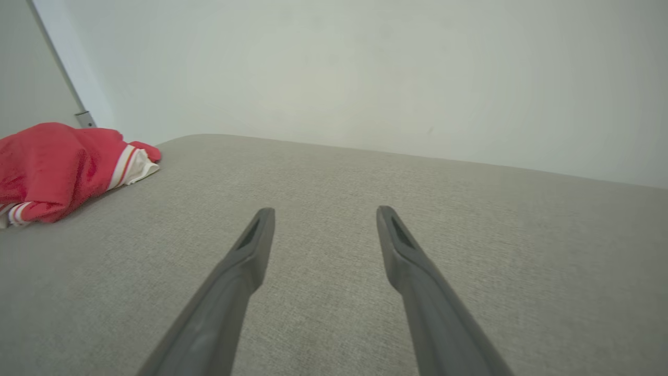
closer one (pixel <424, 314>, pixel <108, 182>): Pixel <424, 314>.
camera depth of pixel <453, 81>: 18.6 in.
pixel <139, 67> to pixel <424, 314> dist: 41.5 in.
